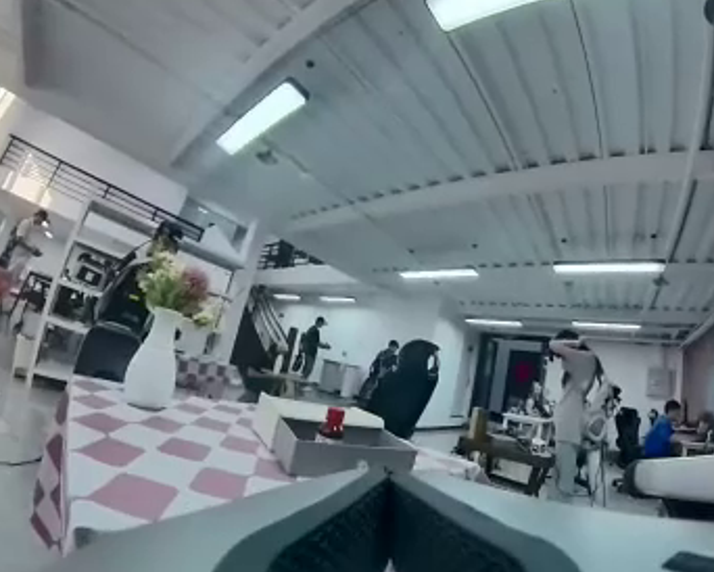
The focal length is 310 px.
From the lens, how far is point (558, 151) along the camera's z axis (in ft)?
7.103

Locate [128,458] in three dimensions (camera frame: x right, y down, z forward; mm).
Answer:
(-294, 210, 327)

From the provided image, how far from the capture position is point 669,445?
244.6cm

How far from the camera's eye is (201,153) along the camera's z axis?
3.511 meters

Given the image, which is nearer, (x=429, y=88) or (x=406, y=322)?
(x=429, y=88)

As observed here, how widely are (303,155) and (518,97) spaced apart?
2167 millimetres

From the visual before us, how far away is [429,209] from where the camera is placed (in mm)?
3571

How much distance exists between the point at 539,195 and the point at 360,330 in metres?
3.725

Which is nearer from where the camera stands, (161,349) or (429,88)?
(161,349)

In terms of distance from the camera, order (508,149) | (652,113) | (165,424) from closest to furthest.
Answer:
(165,424)
(652,113)
(508,149)

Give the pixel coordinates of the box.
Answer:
[349,445]

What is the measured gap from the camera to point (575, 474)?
1.569 metres

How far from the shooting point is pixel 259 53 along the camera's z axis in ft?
6.224

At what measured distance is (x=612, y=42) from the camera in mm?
1200

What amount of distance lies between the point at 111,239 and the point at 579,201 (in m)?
8.220

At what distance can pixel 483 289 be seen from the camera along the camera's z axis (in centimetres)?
522.6

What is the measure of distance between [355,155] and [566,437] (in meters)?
3.003

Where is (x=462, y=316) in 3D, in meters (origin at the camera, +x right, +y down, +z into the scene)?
(1.863, 0.532, 5.355)
